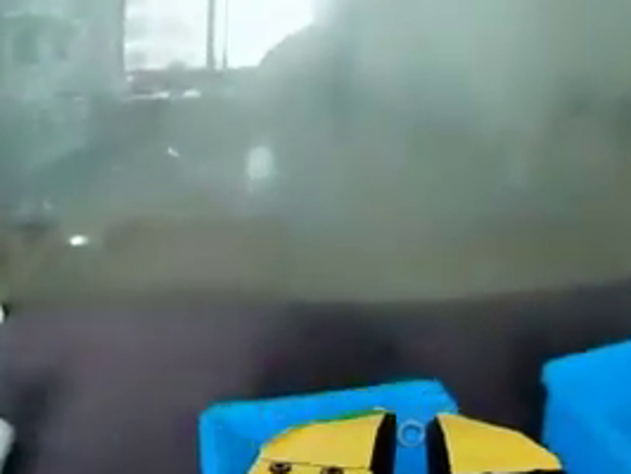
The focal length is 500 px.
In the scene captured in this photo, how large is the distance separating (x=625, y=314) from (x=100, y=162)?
18.89 inches

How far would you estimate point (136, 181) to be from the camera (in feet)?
1.354

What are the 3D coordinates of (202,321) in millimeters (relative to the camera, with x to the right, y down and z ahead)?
(-95, 70, 409)

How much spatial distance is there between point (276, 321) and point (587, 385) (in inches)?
9.79

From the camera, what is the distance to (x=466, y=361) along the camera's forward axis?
1.139 ft

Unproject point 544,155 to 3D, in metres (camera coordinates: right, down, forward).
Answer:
(0.212, -0.076, 0.430)

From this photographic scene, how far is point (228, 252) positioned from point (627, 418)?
1.115ft

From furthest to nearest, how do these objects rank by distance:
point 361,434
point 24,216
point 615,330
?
point 24,216
point 615,330
point 361,434

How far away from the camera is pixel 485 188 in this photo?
0.437 m

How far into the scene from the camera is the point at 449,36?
0.386 metres

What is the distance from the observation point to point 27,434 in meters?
0.263

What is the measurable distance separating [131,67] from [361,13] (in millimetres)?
194

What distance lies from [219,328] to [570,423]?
0.899 feet

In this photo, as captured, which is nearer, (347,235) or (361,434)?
(361,434)

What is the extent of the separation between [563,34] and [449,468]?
429 millimetres

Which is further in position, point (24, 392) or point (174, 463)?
point (24, 392)

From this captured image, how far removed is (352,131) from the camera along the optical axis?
0.411m

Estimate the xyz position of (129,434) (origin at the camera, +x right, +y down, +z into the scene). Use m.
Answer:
(-0.117, 0.120, 0.276)

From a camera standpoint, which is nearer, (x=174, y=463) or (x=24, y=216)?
(x=174, y=463)

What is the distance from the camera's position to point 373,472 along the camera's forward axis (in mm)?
84

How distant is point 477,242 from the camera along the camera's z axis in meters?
0.457

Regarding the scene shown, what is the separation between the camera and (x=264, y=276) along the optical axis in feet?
1.486

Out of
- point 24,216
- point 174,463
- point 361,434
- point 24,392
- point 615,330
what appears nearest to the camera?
point 361,434
